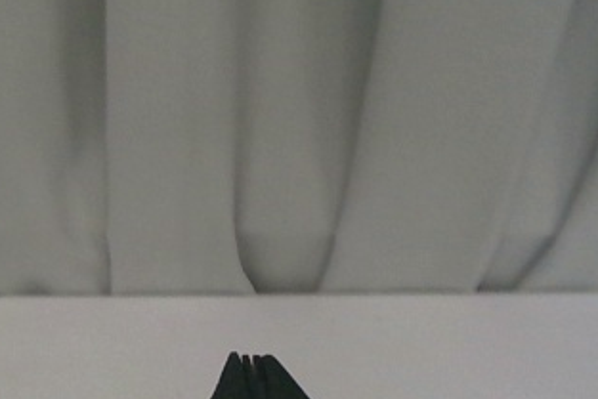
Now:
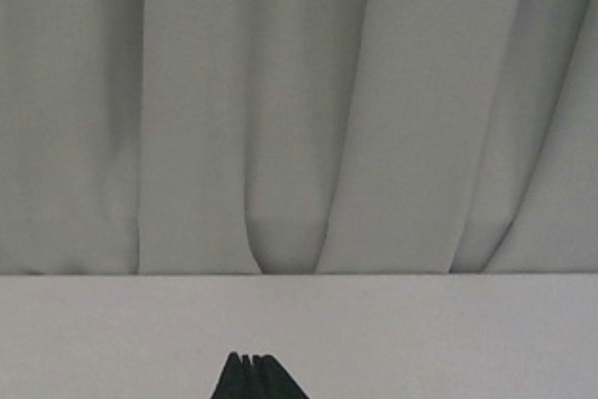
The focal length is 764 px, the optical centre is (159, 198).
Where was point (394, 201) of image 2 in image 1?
[416, 213]
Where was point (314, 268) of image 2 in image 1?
[317, 286]
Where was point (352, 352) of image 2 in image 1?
[365, 395]
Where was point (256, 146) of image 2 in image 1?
[250, 148]
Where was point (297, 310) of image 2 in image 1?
[298, 340]
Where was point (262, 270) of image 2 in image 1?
[256, 289]
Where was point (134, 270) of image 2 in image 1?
[106, 290]
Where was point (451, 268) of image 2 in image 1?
[481, 286]
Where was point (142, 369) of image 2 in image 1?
out of view
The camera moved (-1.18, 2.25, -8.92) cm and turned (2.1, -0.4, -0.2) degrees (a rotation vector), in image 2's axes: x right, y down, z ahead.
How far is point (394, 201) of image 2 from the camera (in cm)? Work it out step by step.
In image 1: (416, 213)
Lens distortion: small
Without the rotation = (416, 213) rotated by (-2.1, 0.4, 0.2) degrees = (422, 242)
Parallax in y = 242 - 201 = 41 px
Pixels from centre = 242 - 198 = 44 px
Depth = (focal length * move down - pixels from centre * move ahead) / parallax = (764 * 2.25 - 44 * (-8.92)) / 41 = (1719 - (-392.48)) / 41 = 2111.48 / 41 = 51.5 cm
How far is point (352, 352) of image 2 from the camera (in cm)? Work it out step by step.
In image 1: (365, 395)
Lens distortion: small
Without the rotation = (365, 395) rotated by (-2.1, 0.4, 0.2) degrees = (372, 426)
Parallax in y = 426 - 352 = 74 px
Pixels from centre = 426 - 198 = 228 px
Depth = (focal length * move down - pixels from centre * move ahead) / parallax = (764 * 2.25 - 228 * (-8.92)) / 74 = (1719 - (-2033.76)) / 74 = 3752.76 / 74 = 50.7 cm
